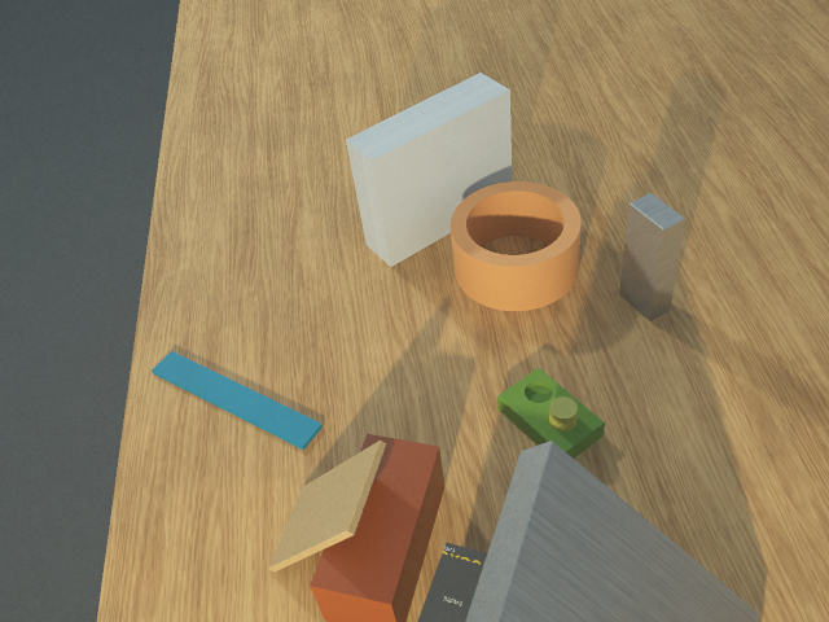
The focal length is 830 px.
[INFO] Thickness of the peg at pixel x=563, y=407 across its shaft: 1.8 centimetres
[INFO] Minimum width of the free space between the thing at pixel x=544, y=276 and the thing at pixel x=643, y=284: 3.7 centimetres
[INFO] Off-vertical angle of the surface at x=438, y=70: 90 deg
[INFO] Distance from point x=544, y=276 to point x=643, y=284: 7.2 centimetres
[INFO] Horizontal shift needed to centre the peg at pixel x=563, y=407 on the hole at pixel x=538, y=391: 2.9 centimetres
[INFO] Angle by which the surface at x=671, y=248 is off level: 90 deg
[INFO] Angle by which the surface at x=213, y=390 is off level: 0 deg
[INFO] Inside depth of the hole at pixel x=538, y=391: 0.5 centimetres
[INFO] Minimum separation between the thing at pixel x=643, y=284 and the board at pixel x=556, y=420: 9.9 centimetres
